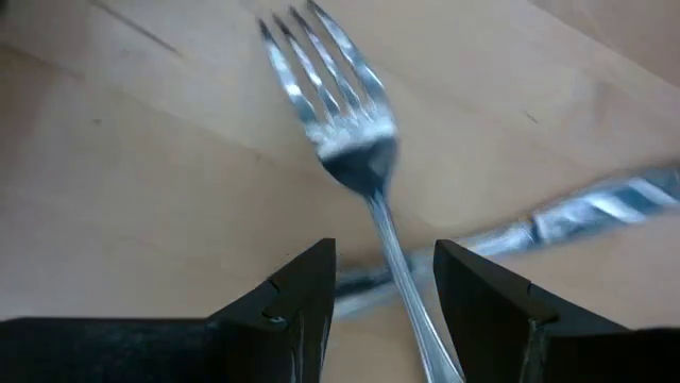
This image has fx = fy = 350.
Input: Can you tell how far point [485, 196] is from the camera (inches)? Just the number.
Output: 5.4
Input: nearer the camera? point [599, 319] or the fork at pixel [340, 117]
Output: point [599, 319]
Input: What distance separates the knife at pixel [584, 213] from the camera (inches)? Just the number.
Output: 5.5
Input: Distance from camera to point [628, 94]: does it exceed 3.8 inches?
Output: yes
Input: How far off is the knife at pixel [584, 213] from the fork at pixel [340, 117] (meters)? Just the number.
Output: 0.107
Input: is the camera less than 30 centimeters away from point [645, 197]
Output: yes
